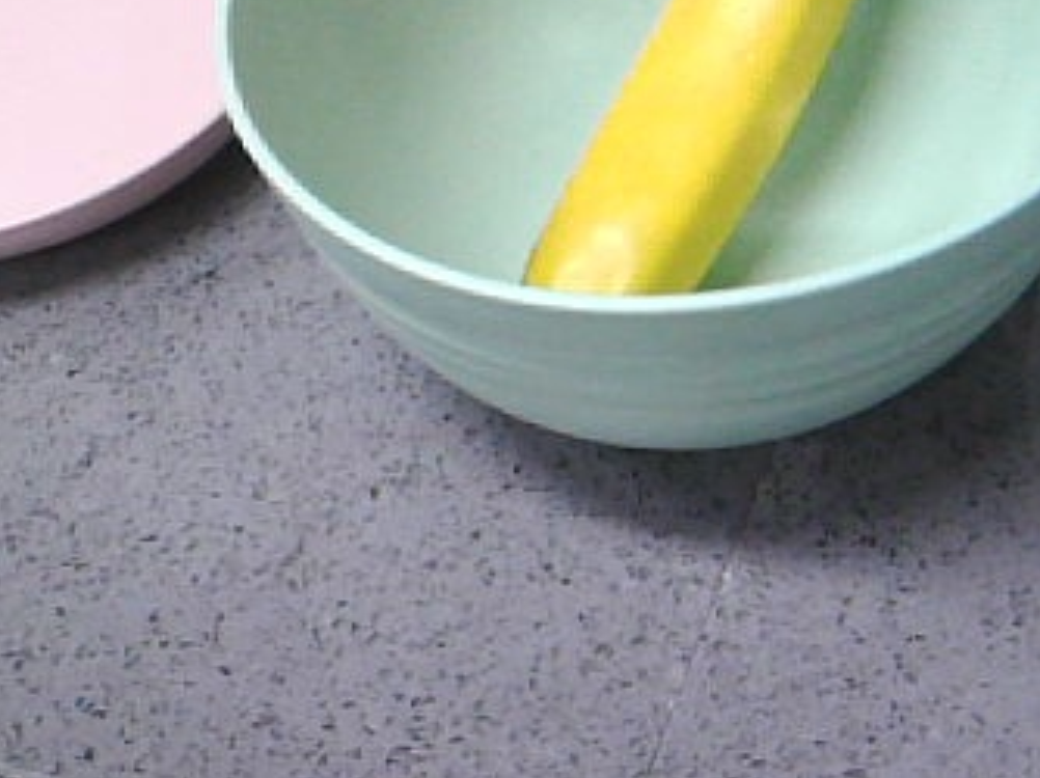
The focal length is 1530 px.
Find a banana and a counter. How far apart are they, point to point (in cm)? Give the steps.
Banana: pixel (714, 82), depth ≈ 34.3 cm
Counter: pixel (680, 679), depth ≈ 33.3 cm
Difference in the image plane ≈ 13.3 cm
Depth difference = 34.3 − 33.3 = 1.0 cm
Straight-line distance = √(difference in the image plane² + depth difference²) = √(13.3² + 1.0²) = 13.3 cm
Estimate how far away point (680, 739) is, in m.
0.326
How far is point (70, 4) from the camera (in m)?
0.471
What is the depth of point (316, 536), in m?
0.364
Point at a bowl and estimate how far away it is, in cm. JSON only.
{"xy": [823, 306], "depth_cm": 26.5}
